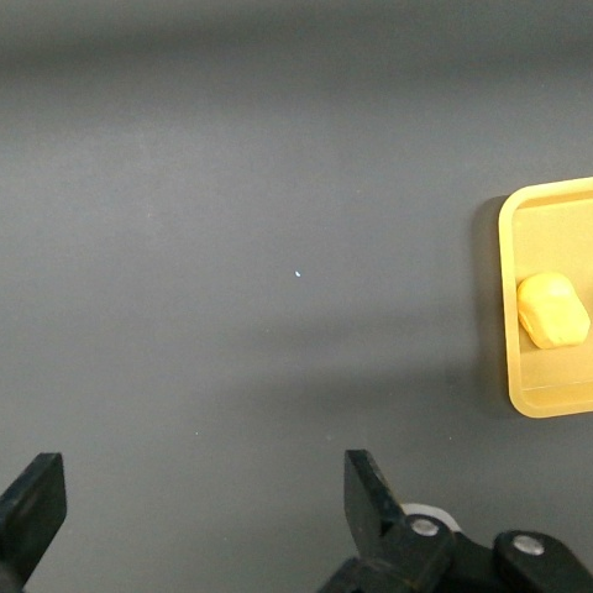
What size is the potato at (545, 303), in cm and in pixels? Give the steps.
True size ~ 8.4 cm
Edge pixels: (532, 275), (567, 346)
Apparent size = sqrt((567 - 532)**2 + (346 - 275)**2) = 79 px
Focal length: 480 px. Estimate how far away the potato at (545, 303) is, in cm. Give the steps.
Distance from the camera = focal length * true size / apparent size = 480 * 8.4 / 79 = 51.0 cm
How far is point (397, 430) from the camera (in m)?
0.582
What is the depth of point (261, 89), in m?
0.524
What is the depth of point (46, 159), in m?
0.535
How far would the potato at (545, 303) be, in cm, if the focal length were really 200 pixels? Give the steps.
Distance from the camera = focal length * true size / apparent size = 200 * 8.4 / 79 = 21.3 cm
